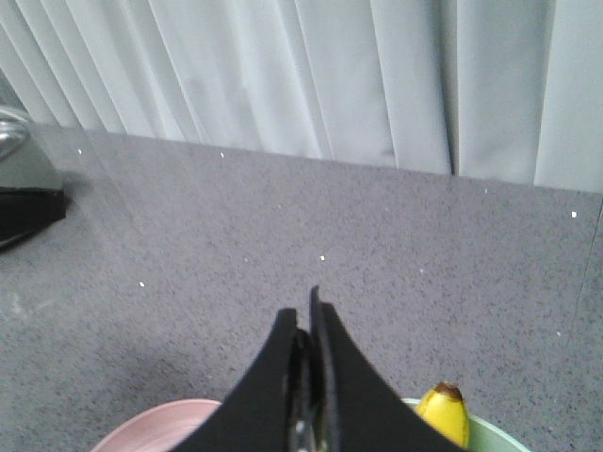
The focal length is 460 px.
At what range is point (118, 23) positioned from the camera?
34.62 inches

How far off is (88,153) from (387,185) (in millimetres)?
723

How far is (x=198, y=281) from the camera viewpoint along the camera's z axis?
61.7 cm

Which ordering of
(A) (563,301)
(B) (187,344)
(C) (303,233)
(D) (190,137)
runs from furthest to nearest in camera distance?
(D) (190,137)
(C) (303,233)
(B) (187,344)
(A) (563,301)

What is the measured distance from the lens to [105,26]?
0.91 meters

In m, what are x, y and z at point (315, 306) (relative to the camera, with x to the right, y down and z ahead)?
(0.004, 0.022, 0.112)

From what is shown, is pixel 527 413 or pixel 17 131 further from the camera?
pixel 17 131

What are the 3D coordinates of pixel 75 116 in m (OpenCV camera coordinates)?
(-0.572, -0.254, 1.200)

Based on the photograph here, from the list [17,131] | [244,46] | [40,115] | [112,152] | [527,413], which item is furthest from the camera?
[40,115]

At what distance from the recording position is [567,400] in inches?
15.20

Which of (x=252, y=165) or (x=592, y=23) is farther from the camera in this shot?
(x=252, y=165)

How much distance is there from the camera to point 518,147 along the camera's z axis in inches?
23.78

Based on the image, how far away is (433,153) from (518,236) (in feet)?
0.57

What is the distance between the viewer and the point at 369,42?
0.61 meters

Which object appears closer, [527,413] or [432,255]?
[527,413]

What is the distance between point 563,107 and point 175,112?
692 mm

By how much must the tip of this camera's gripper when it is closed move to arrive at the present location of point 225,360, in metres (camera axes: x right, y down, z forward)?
(-0.081, 0.124, 0.382)

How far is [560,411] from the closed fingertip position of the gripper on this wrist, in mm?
361

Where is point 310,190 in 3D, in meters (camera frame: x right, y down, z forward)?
(0.018, -0.039, 0.732)

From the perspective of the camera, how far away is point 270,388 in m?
0.08

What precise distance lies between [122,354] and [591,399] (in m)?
0.47

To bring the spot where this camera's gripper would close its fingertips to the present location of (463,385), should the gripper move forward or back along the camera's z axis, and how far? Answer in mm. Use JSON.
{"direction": "forward", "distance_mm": 300}

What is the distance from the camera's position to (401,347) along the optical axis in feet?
1.52

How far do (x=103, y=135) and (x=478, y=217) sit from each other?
91.4 centimetres

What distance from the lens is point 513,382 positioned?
40.9 cm

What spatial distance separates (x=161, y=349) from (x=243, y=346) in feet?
0.33

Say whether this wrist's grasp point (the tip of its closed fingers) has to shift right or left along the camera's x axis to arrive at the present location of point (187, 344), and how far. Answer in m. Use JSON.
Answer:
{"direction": "left", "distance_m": 0.129}
